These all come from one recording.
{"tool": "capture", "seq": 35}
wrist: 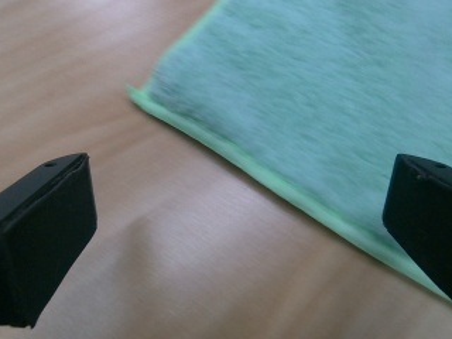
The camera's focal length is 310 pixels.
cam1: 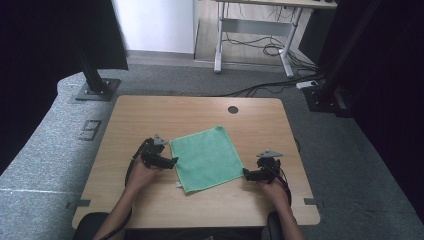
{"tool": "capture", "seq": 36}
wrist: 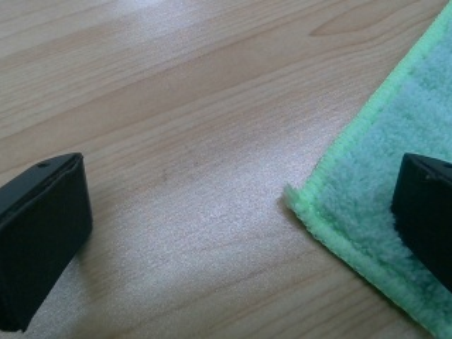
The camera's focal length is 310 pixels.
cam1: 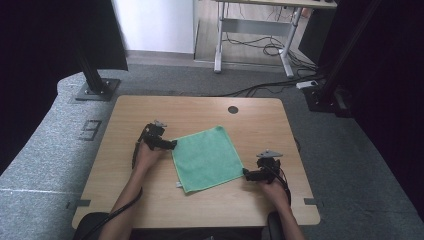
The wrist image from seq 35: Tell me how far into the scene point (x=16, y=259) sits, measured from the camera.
The range from the camera to point (x=16, y=259) is 5.8 centimeters.
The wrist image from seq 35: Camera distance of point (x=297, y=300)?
From the lens, point (x=297, y=300) is about 11.0 centimeters away.
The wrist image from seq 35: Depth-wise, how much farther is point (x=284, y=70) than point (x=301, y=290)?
From the viewpoint, point (x=284, y=70) is farther than point (x=301, y=290) by approximately 4.2 centimeters.
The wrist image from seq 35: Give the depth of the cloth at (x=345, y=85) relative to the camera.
The camera sees the cloth at (x=345, y=85) at a depth of 15.0 centimeters.
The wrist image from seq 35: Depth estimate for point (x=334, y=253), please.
Point (x=334, y=253) lies at roughly 11.7 centimeters from the camera.
